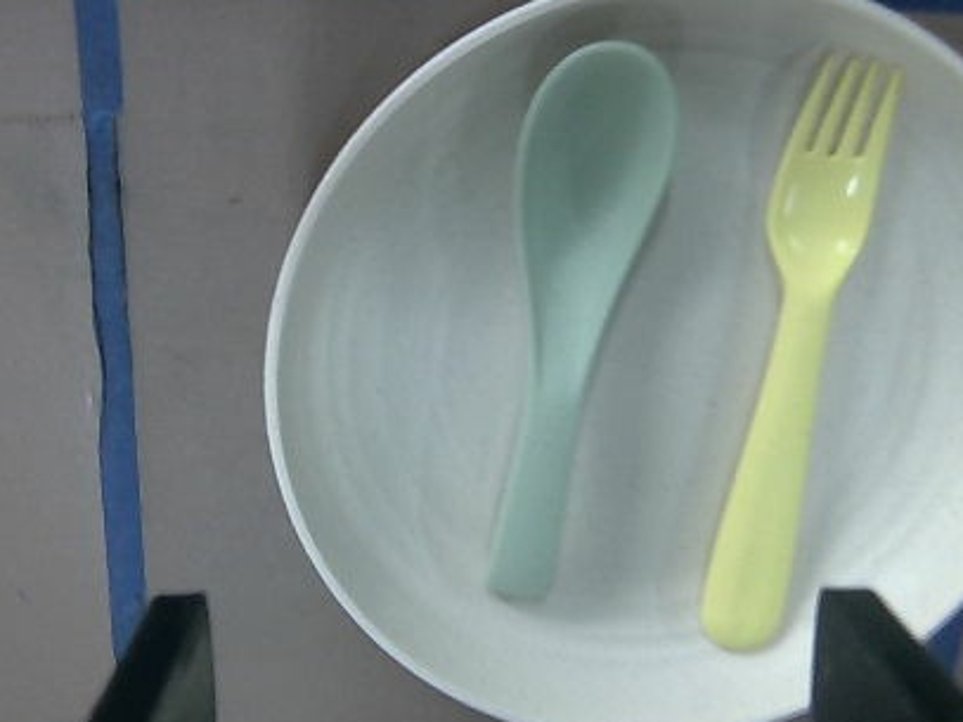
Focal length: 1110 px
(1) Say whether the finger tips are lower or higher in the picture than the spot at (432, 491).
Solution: Lower.
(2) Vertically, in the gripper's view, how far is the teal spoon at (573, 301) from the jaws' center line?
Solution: Up: 2.6 centimetres.
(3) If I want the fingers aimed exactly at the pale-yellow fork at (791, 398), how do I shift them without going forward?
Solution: Right: 7.8 centimetres and up: 0.1 centimetres.
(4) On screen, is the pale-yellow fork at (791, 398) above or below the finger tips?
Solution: Above.
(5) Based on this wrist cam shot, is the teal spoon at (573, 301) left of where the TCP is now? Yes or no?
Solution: No.
